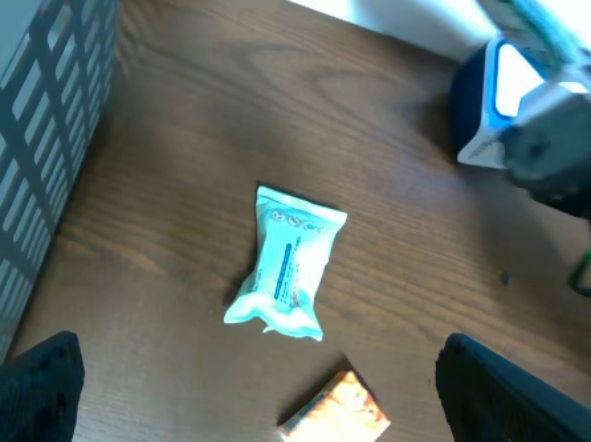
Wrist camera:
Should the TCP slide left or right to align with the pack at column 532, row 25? right
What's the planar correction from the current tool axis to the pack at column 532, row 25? right 17.9cm and up 5.5cm
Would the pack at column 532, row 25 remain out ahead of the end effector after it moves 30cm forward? no
